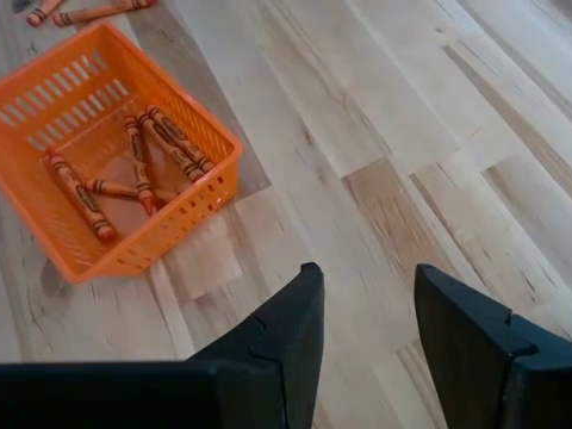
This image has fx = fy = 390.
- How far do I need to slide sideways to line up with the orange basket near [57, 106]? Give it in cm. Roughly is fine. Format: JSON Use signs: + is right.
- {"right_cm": -21}
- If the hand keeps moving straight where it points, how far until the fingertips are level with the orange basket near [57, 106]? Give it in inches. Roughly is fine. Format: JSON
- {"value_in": 7}
